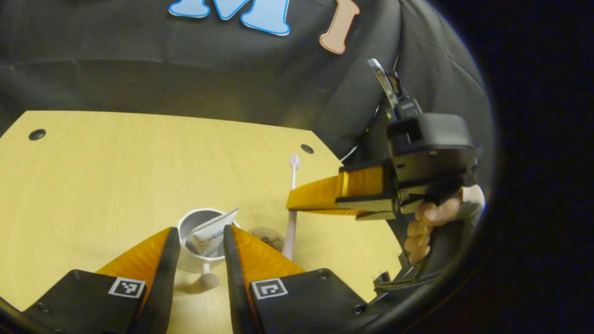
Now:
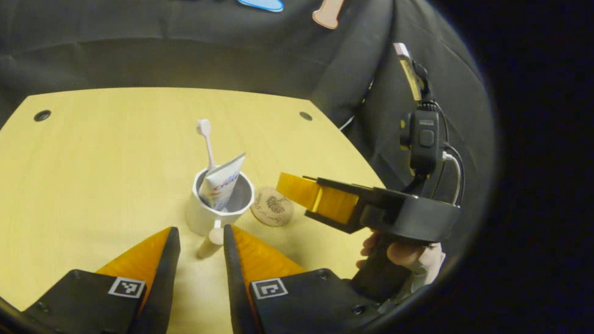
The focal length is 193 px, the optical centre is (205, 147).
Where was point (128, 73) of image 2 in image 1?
[127, 96]
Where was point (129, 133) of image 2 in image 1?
[119, 164]
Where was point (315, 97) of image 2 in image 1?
[318, 128]
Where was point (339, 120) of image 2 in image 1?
[342, 151]
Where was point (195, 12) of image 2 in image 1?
[198, 34]
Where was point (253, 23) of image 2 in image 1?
[257, 48]
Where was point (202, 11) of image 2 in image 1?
[205, 33]
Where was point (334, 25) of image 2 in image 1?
[341, 49]
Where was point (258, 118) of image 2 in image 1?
[256, 152]
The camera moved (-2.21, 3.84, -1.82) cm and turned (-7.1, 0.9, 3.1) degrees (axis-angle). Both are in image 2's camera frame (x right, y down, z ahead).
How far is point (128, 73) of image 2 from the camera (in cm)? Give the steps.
Match in image 1: (127, 96)
Lens distortion: too large to triangulate
Depth ≈ 58.1 cm
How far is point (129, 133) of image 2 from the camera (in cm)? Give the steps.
Match in image 1: (119, 164)
Lens distortion: too large to triangulate
Depth ≈ 39.2 cm
